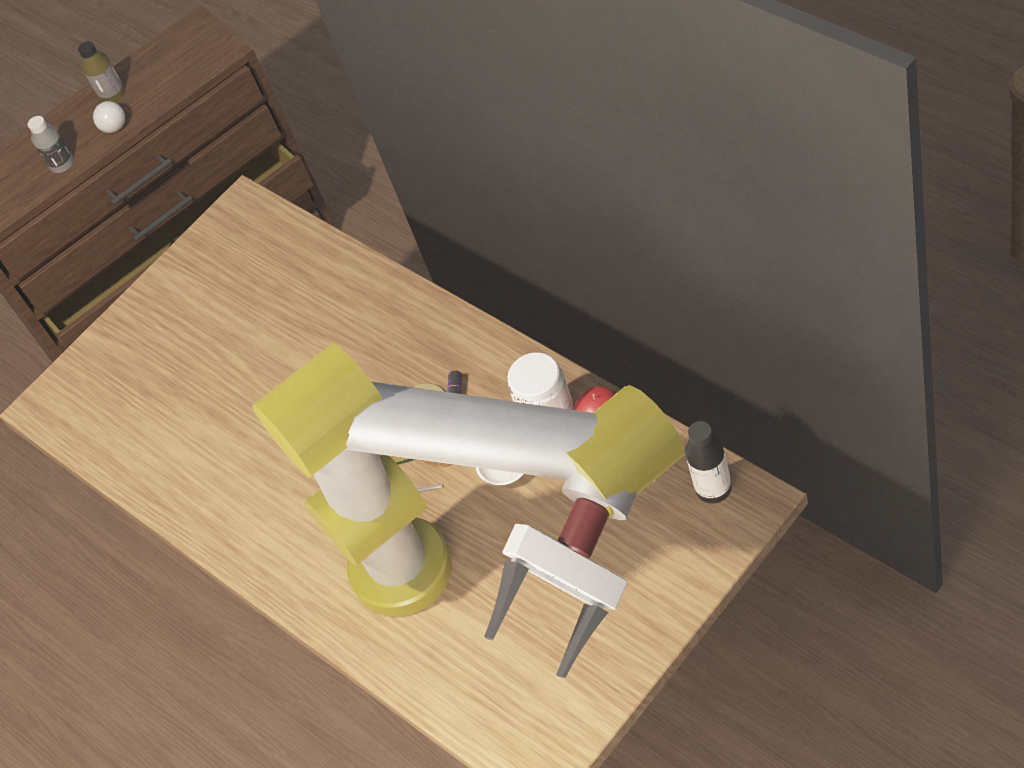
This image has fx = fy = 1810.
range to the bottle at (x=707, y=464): 2.3 metres
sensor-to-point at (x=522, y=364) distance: 2.5 metres
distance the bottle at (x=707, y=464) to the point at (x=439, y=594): 0.4 metres
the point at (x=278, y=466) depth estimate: 2.6 metres
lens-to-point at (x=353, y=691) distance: 3.2 metres
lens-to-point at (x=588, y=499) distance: 2.1 metres
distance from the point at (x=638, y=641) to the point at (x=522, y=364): 0.4 metres
